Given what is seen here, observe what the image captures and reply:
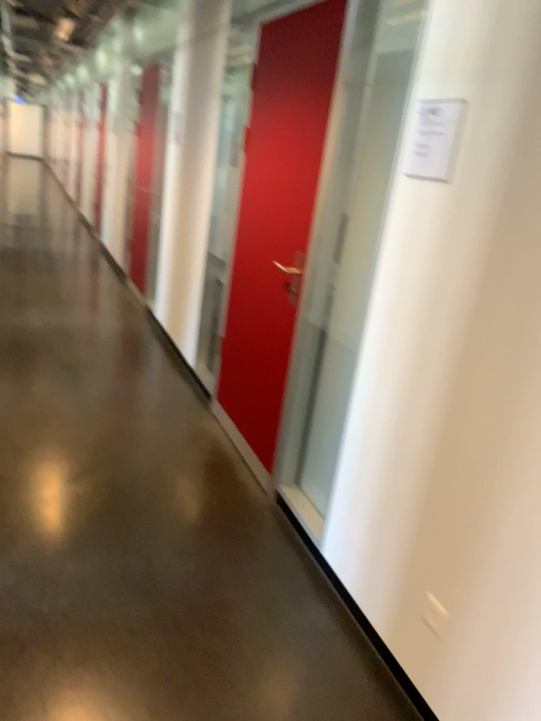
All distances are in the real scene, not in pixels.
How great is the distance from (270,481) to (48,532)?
103 cm

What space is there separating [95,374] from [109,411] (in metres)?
0.58

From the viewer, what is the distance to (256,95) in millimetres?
2750

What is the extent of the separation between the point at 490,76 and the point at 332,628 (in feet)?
5.80

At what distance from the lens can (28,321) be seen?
4.68 m

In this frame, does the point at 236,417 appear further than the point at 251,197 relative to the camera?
Yes

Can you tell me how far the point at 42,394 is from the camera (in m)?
3.52

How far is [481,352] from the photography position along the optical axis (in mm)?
1583

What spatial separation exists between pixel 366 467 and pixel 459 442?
1.42 ft

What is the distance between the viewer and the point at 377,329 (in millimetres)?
1930

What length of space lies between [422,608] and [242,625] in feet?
2.10

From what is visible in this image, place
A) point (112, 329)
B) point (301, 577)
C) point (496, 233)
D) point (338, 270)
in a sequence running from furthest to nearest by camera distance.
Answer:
point (112, 329) > point (338, 270) > point (301, 577) > point (496, 233)

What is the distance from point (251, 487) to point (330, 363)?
74 centimetres

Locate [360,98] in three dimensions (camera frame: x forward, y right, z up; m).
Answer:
(2.24, 0.34, 0.94)

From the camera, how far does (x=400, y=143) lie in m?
1.84

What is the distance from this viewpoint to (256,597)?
2.16 m

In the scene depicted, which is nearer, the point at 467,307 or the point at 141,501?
the point at 467,307

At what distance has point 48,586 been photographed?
2072mm

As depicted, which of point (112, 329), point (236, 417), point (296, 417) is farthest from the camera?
point (112, 329)

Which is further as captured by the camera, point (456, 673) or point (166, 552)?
point (166, 552)

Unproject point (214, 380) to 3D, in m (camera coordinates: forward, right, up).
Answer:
(3.34, -0.31, -0.15)

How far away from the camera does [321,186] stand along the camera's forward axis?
2.41 metres

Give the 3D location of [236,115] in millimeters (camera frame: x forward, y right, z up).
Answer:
(3625, -197, 1425)
